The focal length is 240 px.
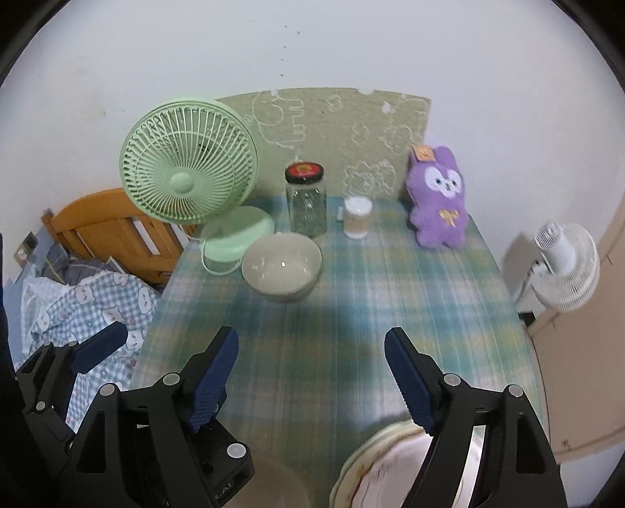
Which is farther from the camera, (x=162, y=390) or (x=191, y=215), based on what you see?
(x=191, y=215)

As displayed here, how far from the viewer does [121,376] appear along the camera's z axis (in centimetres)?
44.0

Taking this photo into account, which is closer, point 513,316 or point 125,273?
point 513,316

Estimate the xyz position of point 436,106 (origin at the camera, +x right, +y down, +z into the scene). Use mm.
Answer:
(260, -334, 365)

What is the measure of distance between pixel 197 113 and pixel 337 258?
0.342 m

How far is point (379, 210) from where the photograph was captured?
541 mm

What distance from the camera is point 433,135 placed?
1.370 ft

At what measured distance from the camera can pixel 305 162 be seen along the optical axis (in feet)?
1.411

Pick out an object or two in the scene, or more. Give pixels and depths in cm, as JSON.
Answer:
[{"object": "plate", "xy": [375, 469], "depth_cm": 18.3}]

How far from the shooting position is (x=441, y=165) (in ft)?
1.358

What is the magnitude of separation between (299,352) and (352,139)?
425 millimetres

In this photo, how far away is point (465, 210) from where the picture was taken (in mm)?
424

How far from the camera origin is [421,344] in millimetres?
329

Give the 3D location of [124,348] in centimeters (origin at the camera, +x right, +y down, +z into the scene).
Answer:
(-56.2, 24.2, 53.3)

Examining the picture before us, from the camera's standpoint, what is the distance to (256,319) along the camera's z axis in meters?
0.376

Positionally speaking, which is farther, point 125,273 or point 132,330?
point 125,273

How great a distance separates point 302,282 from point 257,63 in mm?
431

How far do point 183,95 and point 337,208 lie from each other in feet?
1.469
